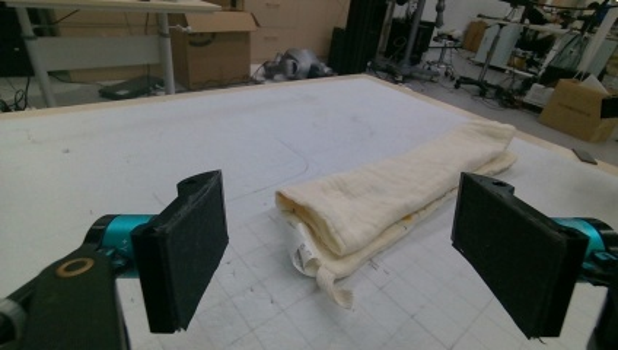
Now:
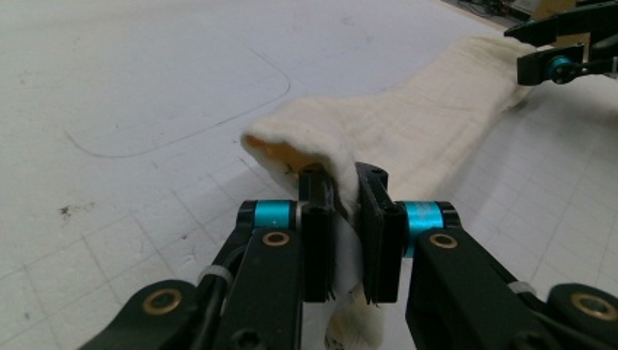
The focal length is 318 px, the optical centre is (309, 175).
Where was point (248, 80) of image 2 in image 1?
[277, 162]
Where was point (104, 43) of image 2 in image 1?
[178, 136]
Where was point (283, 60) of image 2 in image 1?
[304, 148]
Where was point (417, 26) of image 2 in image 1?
[414, 123]
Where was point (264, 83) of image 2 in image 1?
[289, 165]
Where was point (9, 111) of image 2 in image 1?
[120, 180]
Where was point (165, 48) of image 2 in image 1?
[219, 140]
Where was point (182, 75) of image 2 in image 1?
[231, 158]
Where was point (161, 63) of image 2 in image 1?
[216, 150]
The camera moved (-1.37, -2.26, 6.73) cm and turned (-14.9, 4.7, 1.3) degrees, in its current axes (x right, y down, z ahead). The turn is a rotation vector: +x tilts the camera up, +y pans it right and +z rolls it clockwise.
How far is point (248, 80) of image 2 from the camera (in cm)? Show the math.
In image 1: (277, 162)
Lens distortion: small
Corrected for the turn = (277, 162) rotated by (14.9, -4.7, -1.3) degrees = (247, 77)
Parallax in y = 77 − 80 = -3 px, too small to triangulate
Estimated depth ≈ 23.1 cm
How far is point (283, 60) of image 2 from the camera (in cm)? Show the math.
In image 1: (304, 148)
Lens distortion: small
Corrected for the turn = (304, 148) rotated by (14.9, -4.7, -1.3) degrees = (275, 61)
Parallax in x = 275 − 283 = -8 px, too small to triangulate
Estimated depth ≈ 25.9 cm
